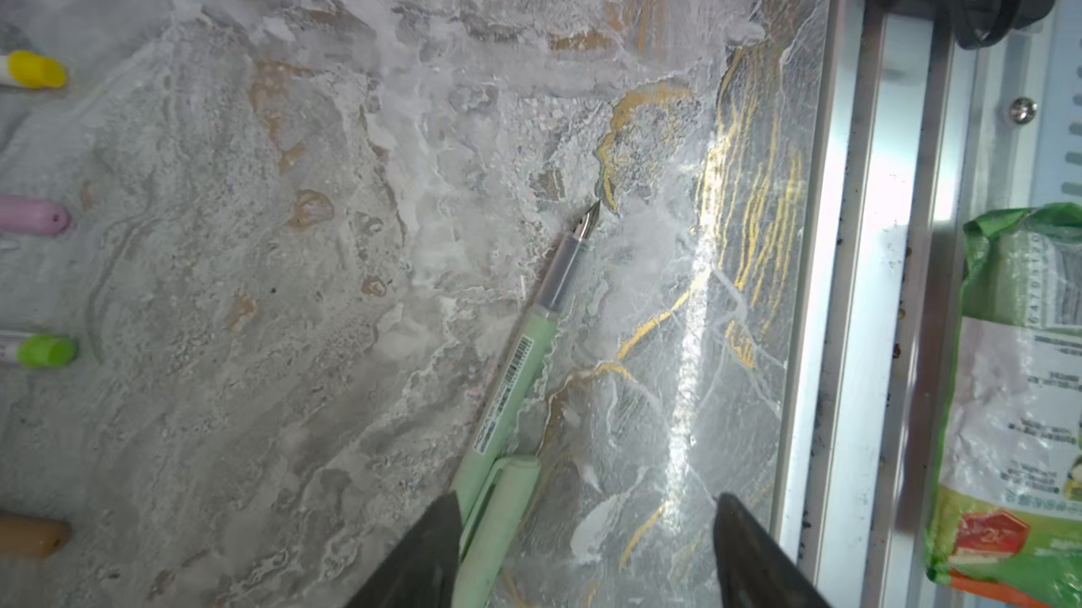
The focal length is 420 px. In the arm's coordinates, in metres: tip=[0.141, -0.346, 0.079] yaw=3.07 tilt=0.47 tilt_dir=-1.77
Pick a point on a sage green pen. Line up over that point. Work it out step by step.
Sage green pen: at (512, 380)
Going straight down, the gripper lands at: (572, 423)
Offset right in the picture ≈ -0.021 m
Offset up in the picture ≈ 0.019 m
Picture right, in the arm's axes = (cos(yaw), sin(yaw)) = (cos(3.07), sin(3.07)) = (-0.997, 0.072)
Picture up, in the arm's axes = (-sin(yaw), cos(yaw)) = (-0.072, -0.997)
Move = offset right × picture right + offset up × picture up = -0.021 × (-0.997, 0.072) + 0.019 × (-0.072, -0.997) = (0.020, -0.020) m
Goal = tip + move = (0.141, -0.346) + (0.020, -0.020) = (0.161, -0.366) m
Distance to move = √(0.020² + (-0.020)²) = 0.028 m
Lined up before the move (within 0.02 m)? 0.028 ≥ 0.02, so no
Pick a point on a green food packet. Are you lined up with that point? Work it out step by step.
Green food packet: at (1056, 398)
Going straight down, the gripper lands at: (572, 423)
Offset right in the picture ≈ 0.167 m
Offset up in the picture ≈ 0.013 m
Picture right, in the arm's axes = (cos(yaw), sin(yaw)) = (cos(3.07), sin(3.07)) = (-0.997, 0.072)
Picture up, in the arm's axes = (-sin(yaw), cos(yaw)) = (-0.072, -0.997)
Move = offset right × picture right + offset up × picture up = 0.167 × (-0.997, 0.072) + 0.013 × (-0.072, -0.997) = (-0.167, -0.001) m
Goal = tip + move = (0.141, -0.346) + (-0.167, -0.001) = (-0.026, -0.347) m
Distance to move = √((-0.167)² + (-0.001)²) = 0.167 m
Lined up (within 0.02 m)? 0.167 ≥ 0.02, so no
